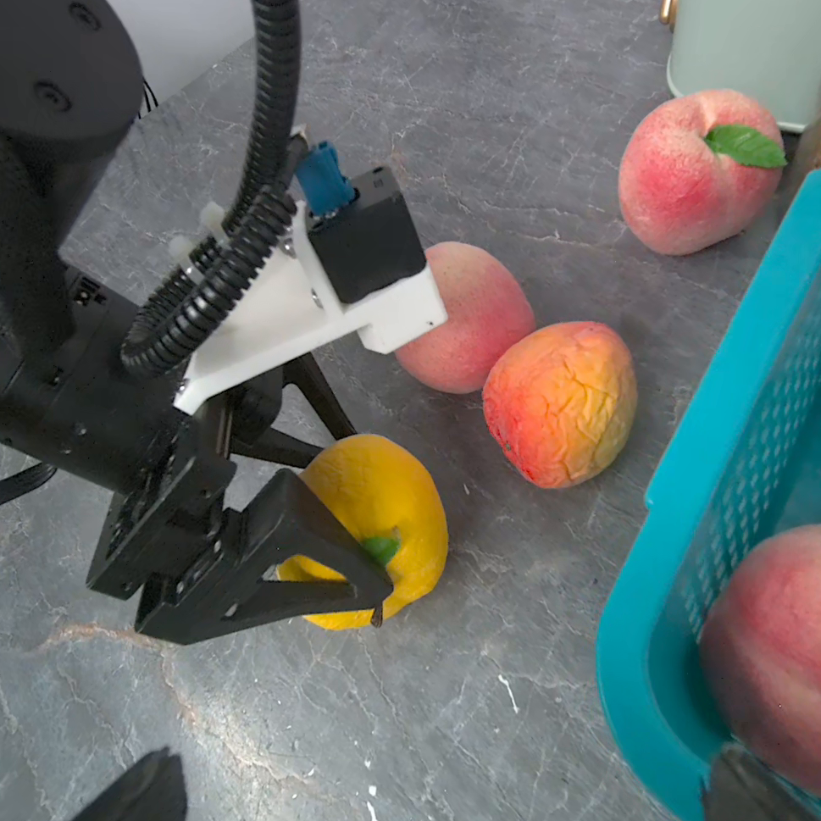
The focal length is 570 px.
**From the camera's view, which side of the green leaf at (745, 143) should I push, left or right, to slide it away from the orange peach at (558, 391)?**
Left.

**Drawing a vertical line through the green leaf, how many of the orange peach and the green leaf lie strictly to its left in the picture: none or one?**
One.

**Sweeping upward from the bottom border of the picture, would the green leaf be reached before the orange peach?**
No.

